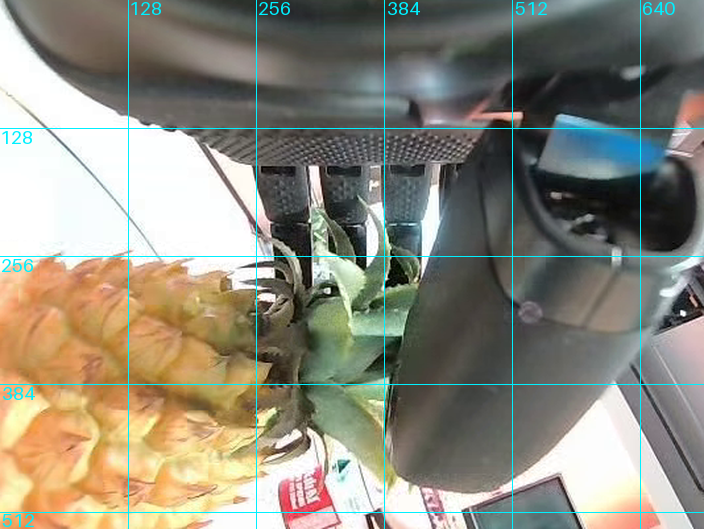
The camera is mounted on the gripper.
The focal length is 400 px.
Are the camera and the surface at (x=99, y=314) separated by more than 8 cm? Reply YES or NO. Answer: YES.
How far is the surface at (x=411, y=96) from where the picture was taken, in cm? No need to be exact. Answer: 6
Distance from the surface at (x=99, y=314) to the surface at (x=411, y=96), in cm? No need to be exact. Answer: 10
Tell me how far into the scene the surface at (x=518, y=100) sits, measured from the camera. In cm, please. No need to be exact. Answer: 6
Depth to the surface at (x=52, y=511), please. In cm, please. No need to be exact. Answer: 10
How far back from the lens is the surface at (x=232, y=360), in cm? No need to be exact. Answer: 11
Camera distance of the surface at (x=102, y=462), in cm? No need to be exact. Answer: 10
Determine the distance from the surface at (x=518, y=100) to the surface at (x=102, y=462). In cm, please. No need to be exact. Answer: 12
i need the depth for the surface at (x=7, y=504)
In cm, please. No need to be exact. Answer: 10
